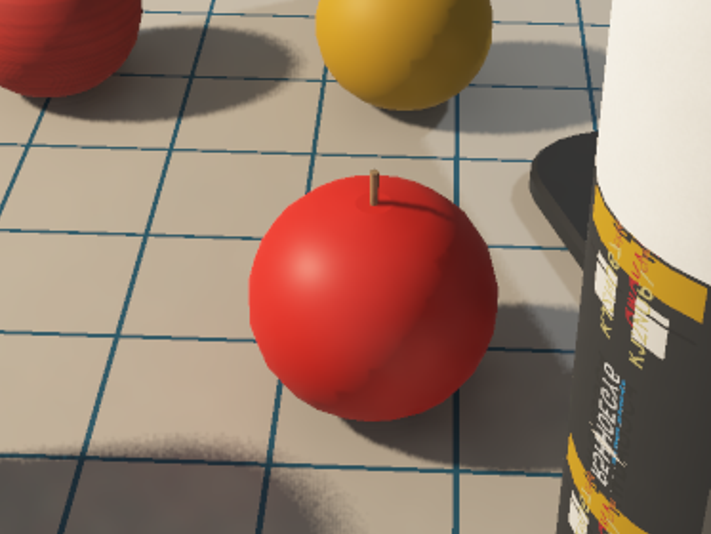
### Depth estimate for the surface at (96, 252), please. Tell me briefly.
The surface at (96, 252) lies at roughly 49.9 centimeters from the camera.

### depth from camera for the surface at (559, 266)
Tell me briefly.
From the viewpoint of this photo, the surface at (559, 266) is 49.3 centimeters away.

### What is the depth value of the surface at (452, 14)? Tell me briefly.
The z-distance from the camera to the surface at (452, 14) is 53.1 centimeters.

